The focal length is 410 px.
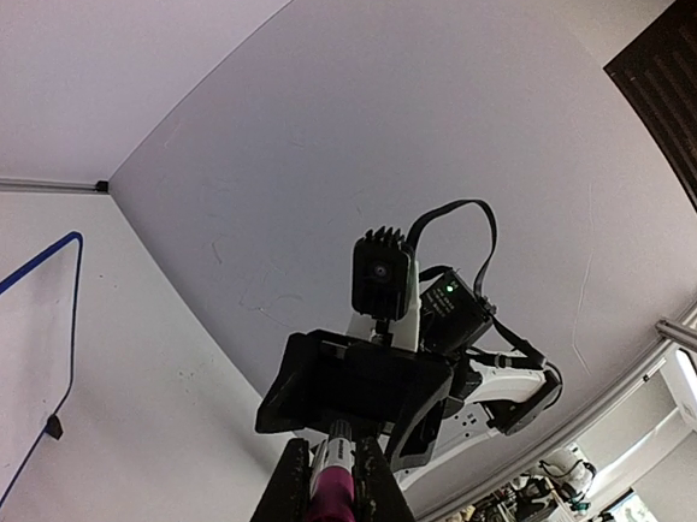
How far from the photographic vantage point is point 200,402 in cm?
62.1

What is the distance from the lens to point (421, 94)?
0.72 meters

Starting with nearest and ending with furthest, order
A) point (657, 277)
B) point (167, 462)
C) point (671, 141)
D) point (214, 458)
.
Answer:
point (167, 462) < point (214, 458) < point (657, 277) < point (671, 141)

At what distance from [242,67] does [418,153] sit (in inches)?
15.91

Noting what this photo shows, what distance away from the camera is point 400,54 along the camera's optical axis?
720 mm

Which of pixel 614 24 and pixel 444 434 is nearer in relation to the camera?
pixel 444 434

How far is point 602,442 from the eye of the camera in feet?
12.19

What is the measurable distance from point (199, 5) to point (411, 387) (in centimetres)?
67.8

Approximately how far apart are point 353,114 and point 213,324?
19.99 inches

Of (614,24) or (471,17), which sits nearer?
(471,17)

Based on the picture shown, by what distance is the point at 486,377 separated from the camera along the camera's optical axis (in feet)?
1.36

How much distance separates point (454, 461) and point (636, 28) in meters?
1.56

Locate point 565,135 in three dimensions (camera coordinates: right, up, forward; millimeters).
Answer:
(416, 236, 685)

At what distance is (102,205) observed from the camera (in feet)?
2.44

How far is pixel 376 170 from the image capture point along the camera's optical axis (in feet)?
2.46

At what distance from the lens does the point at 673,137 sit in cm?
175.8

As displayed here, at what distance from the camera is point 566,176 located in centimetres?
69.4

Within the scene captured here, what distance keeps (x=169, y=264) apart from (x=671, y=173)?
3.547 ft

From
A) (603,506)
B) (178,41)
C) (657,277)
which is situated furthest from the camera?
(603,506)

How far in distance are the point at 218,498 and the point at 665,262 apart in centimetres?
91.4

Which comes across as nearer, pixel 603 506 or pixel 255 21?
pixel 255 21

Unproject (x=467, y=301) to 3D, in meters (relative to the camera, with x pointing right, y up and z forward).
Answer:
(0.096, -0.033, 0.322)

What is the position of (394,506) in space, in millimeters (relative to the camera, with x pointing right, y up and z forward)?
(9, -45, 66)
